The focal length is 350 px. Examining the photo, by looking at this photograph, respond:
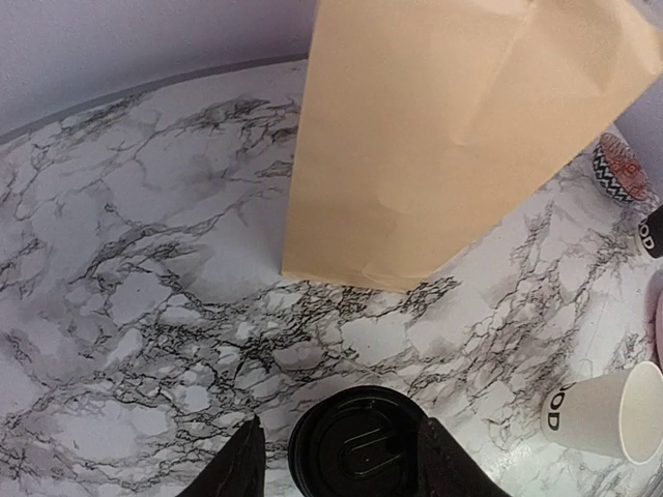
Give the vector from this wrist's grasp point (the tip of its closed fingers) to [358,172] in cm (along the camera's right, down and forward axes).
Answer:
(0.8, -8.8, 5.0)

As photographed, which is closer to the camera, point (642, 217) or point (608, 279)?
point (608, 279)

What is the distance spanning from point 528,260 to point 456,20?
1.092ft

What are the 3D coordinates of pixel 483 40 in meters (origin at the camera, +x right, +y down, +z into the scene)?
(0.041, -0.061, 0.081)

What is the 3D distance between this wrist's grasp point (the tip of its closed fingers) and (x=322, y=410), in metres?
0.114

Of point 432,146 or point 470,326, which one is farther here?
point 470,326

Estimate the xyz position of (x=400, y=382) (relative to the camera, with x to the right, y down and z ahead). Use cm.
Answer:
(5.2, 10.7, 27.7)

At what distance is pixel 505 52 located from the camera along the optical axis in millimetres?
82

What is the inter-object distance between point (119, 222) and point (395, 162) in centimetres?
26.8

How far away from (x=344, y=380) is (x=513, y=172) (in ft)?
0.677

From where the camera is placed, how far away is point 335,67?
3.83 inches

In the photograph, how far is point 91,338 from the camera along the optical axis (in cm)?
24.0

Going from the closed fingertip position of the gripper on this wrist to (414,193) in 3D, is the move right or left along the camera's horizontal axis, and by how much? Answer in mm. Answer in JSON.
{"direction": "right", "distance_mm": 33}

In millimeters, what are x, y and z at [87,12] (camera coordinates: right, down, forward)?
(-258, -250, 235)

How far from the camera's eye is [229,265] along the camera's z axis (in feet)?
0.939

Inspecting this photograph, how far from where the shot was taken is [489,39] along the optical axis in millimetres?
80

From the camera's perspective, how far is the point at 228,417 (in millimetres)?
243

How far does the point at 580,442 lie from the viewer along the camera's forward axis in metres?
0.225

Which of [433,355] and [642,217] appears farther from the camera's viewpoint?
[642,217]

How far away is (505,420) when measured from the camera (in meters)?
0.279

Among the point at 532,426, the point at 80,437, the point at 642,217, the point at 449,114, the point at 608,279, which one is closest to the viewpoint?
the point at 449,114

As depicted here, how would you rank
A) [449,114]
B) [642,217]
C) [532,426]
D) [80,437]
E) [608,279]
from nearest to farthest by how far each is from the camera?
[449,114] < [80,437] < [532,426] < [608,279] < [642,217]

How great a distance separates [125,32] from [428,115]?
1.214 ft

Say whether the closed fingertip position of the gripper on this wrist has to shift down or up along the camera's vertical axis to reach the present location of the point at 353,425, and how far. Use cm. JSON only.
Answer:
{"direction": "down", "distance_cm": 5.5}

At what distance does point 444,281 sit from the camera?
0.320 meters

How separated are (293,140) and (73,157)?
0.806ft

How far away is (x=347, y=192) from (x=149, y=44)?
340 millimetres
